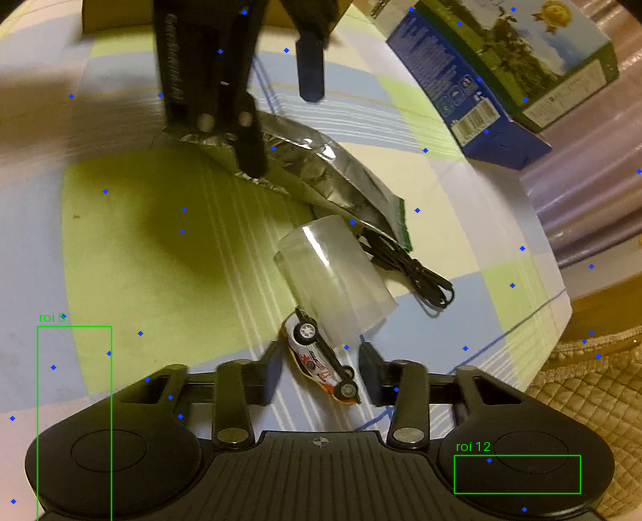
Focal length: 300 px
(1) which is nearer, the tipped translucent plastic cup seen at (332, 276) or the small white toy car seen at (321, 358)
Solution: the small white toy car
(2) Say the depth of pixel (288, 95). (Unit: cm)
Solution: 24.8 centimetres
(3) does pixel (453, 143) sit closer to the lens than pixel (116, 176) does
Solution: no
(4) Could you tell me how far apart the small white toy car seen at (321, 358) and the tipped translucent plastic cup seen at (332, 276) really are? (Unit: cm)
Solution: 5.2 centimetres
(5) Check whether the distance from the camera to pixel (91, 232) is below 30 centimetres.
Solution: yes
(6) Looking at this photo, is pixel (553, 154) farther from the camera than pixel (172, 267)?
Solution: yes
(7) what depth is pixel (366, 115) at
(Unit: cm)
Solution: 28.9 centimetres
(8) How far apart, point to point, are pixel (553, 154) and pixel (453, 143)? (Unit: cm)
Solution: 109.3 centimetres
